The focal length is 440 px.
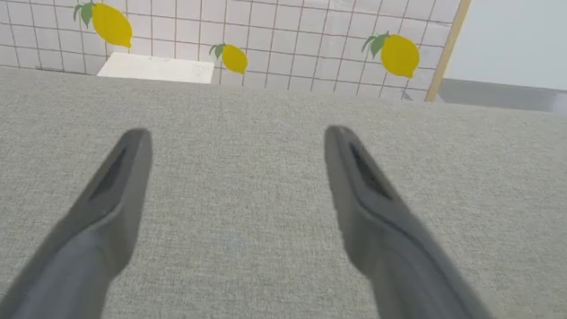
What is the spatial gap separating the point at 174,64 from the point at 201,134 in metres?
0.587

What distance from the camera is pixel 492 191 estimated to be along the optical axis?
1.022 ft

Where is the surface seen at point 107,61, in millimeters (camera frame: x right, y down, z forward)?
(-356, -198, 829)

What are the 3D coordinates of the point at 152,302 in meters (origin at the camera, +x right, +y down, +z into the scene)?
(-0.061, 0.066, 0.204)

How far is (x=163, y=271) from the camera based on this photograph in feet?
0.713

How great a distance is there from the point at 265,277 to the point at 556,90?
1.188 m

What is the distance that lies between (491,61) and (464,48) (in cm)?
8.1

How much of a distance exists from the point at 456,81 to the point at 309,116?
880mm

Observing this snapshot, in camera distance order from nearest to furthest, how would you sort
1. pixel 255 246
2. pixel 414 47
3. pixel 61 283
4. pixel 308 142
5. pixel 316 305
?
pixel 61 283
pixel 316 305
pixel 255 246
pixel 308 142
pixel 414 47

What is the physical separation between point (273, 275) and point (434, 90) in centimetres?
81.0

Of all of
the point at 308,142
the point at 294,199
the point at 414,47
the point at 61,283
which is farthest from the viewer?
the point at 414,47

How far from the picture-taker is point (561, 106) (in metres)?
1.197

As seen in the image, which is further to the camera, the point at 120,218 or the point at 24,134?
the point at 24,134

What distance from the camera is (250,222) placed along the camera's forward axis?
252mm

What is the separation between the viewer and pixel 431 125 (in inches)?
14.99

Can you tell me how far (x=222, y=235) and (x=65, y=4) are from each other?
0.750 m

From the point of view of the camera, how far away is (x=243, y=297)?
214mm

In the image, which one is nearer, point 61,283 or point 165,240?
point 61,283

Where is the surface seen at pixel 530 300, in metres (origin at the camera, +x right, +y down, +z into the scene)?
(0.122, 0.070, 0.242)

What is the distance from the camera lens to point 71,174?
259mm

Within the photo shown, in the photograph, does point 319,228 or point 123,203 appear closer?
point 123,203

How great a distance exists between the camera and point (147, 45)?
2.765 feet

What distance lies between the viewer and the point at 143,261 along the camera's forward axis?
0.220 m
